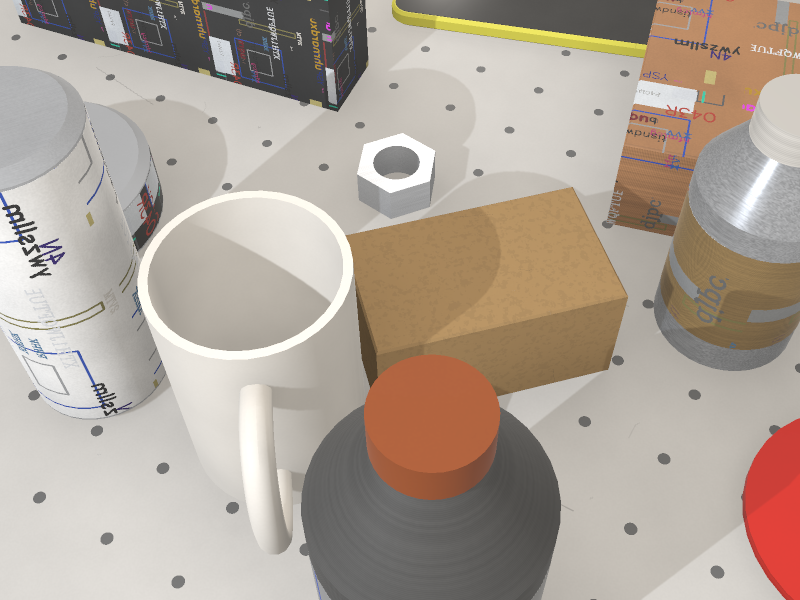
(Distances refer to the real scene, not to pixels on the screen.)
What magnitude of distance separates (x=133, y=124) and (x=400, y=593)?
0.27 metres

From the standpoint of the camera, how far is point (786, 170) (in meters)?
0.32

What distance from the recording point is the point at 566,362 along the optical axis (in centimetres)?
38.2

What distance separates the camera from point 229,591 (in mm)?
345

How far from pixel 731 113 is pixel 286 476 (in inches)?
9.13

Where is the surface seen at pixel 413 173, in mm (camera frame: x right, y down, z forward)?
(6, -58, 457)

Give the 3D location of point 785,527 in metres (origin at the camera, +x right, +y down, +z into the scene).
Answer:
(0.135, 0.079, 0.351)

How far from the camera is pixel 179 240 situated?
321 millimetres

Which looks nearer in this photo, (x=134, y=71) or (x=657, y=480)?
(x=657, y=480)

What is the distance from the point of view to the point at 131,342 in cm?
36.0

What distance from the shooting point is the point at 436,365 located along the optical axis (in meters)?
0.23

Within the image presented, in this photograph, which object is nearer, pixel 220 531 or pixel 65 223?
pixel 65 223

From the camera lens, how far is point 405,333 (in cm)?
34.8

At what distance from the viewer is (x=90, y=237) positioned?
31.4 cm

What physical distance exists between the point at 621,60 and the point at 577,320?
199mm

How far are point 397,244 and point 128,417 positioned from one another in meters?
0.12

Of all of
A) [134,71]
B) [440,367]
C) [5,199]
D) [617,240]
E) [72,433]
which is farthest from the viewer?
[134,71]

